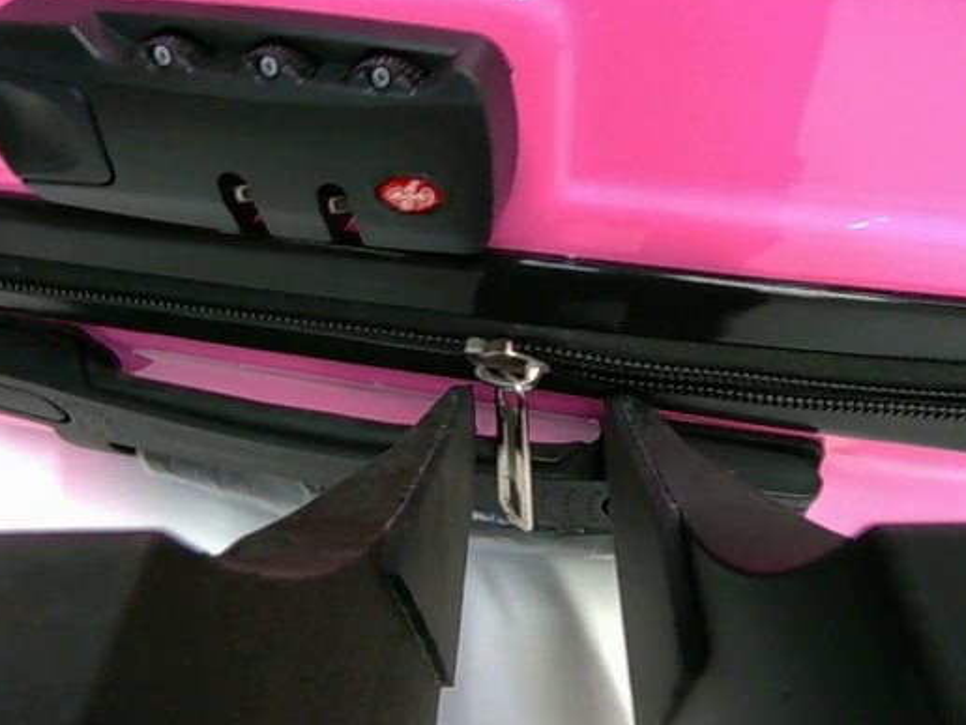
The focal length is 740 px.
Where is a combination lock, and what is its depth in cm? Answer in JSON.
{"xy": [249, 120], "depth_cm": 10.5}
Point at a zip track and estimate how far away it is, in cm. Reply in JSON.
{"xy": [839, 375], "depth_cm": 13.6}
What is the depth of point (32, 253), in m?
0.146
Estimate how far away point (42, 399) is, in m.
0.171
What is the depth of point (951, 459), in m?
0.157
